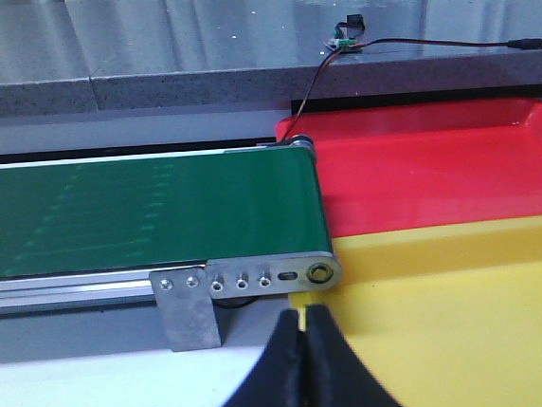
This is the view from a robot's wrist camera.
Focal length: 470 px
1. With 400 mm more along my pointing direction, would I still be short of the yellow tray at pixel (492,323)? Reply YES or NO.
NO.
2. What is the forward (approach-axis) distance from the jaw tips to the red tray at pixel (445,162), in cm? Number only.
40.7
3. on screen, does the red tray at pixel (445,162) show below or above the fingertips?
Above.
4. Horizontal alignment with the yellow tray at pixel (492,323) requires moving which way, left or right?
right
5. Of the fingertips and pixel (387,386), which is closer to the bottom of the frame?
Pixel (387,386).
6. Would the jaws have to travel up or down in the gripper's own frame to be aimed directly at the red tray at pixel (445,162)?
down
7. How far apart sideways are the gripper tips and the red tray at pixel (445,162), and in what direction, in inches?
right: 6.1
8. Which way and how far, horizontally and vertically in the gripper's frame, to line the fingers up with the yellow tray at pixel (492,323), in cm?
right: 12.4, down: 10.7
